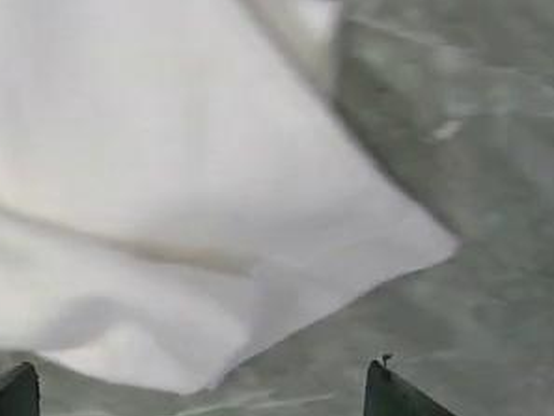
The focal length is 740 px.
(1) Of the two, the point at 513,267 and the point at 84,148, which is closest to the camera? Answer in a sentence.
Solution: Out of the point at 513,267 and the point at 84,148, closest to the camera is the point at 84,148.
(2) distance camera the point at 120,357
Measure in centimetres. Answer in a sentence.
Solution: From where the picture was taken, the point at 120,357 is about 22.4 centimetres away.
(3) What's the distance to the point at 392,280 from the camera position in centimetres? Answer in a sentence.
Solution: The picture puts the point at 392,280 at a depth of 23.5 centimetres.
